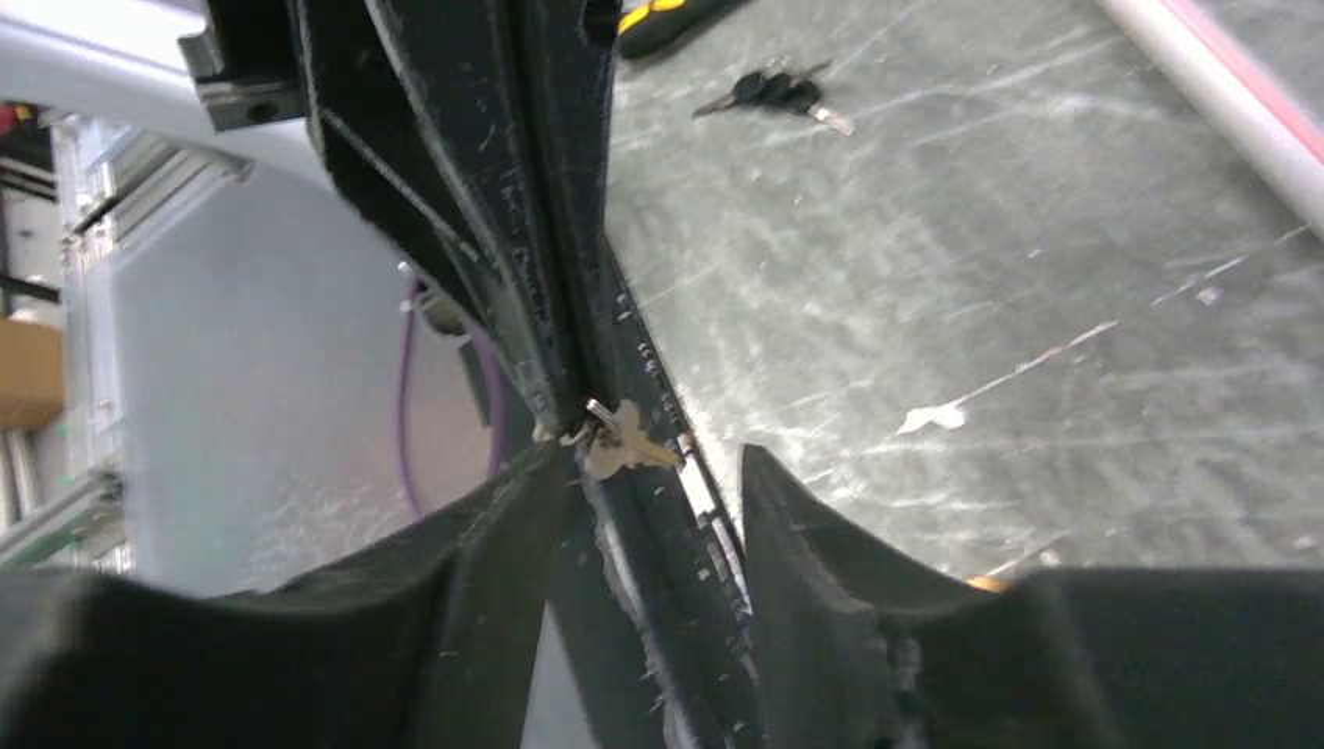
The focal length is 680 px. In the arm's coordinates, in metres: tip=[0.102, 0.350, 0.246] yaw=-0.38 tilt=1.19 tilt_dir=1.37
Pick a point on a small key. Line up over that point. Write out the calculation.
Small key: pixel (622, 440)
Where the gripper would land: (853, 520)
Gap right in the picture ≈ -0.007 m
Gap up in the picture ≈ 0.005 m
Picture right, in the arm's axes = (cos(yaw), sin(yaw)) = (cos(-0.38), sin(-0.38)) = (0.929, -0.371)
Picture up, in the arm's axes = (-sin(yaw), cos(yaw)) = (0.371, 0.929)
Move = gap right * picture right + gap up * picture up = -0.007 * (0.929, -0.371) + 0.005 * (0.371, 0.929) = (-0.005, 0.007) m
Target = tip + move = (0.102, 0.350) + (-0.005, 0.007) = (0.097, 0.357) m
Distance to move = sqrt((-0.005)^2 + 0.007^2) = 0.009 m
Lined up already (within 0.02 m)? 0.009 < 0.02, so yes
